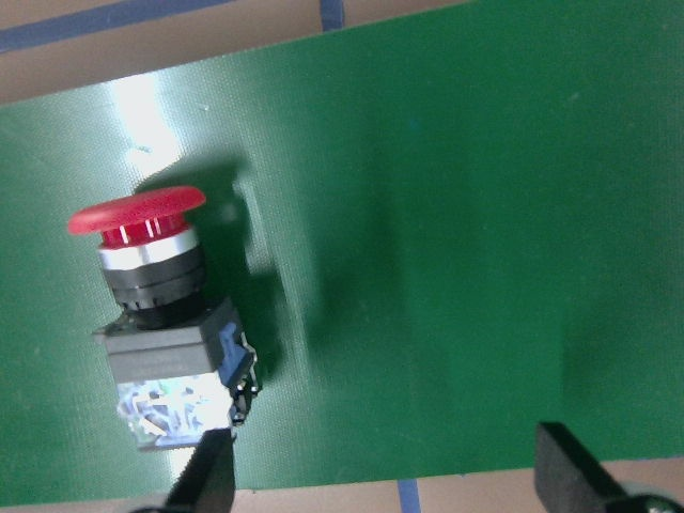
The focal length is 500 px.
Prompt: the red button @ 136,219 how wide
Use millimeters. Reply in plain English.
Response: That'd be about 14 millimeters.

Prompt: Could you tell me how long the red button @ 136,219 is in the real world, in millimeters? Reply in plain English.
Response: Maybe 35 millimeters.

Prompt: distance from camera to the red button @ 136,219, in millimeters? Reply in plain English.
Response: Its depth is about 139 millimeters.

